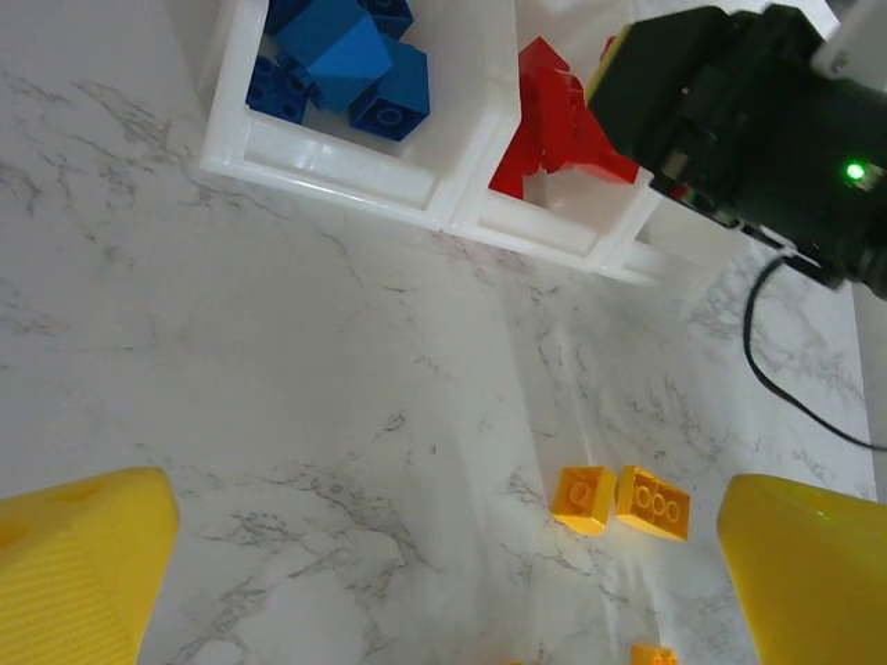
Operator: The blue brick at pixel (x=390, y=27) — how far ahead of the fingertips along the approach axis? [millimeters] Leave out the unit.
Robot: 278
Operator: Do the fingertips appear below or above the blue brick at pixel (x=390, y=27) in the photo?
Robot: Below
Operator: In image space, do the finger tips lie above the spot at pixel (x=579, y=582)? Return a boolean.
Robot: True
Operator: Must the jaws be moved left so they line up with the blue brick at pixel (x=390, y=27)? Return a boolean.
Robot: True
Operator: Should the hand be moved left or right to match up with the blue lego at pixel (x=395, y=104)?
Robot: left
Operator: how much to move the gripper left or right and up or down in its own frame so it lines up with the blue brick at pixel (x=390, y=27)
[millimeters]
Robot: 35 left, 72 up
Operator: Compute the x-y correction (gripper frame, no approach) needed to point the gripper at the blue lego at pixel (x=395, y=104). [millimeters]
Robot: 29 left, 36 up
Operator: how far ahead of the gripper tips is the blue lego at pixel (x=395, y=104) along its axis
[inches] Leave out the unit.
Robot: 9.3
